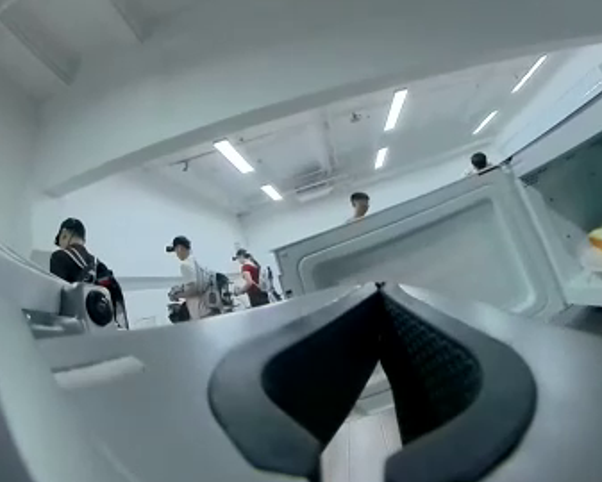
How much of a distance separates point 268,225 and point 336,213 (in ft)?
4.63

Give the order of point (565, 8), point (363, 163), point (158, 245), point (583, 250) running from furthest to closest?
point (363, 163) → point (158, 245) → point (565, 8) → point (583, 250)

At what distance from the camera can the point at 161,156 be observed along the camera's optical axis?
2.18 meters

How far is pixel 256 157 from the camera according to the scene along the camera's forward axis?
14.497 ft

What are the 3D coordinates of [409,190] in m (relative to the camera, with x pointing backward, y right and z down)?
(-5.214, 2.214, -0.985)

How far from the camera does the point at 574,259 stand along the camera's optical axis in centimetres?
27.0

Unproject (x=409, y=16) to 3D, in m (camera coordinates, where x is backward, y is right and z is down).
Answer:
(-1.609, 0.823, -1.858)

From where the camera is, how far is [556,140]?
0.20m

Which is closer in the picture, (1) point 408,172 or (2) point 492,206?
(2) point 492,206

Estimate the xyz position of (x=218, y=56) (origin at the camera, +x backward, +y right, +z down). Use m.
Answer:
(-1.914, -0.763, -1.421)

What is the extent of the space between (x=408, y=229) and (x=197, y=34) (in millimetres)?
2600

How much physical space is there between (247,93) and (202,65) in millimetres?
521

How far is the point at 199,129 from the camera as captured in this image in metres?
1.96

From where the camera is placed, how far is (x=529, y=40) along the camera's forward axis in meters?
1.41

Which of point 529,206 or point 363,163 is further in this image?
point 363,163

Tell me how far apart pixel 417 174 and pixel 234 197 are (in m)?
3.79

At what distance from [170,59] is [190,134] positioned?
758 mm

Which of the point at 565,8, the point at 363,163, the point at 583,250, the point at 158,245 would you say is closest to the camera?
the point at 583,250

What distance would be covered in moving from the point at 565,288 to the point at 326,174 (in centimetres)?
532.1

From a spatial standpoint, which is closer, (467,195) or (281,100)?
(467,195)

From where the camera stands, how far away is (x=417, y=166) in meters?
5.14

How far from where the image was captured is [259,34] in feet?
6.08

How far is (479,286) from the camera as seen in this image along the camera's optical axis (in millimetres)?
316
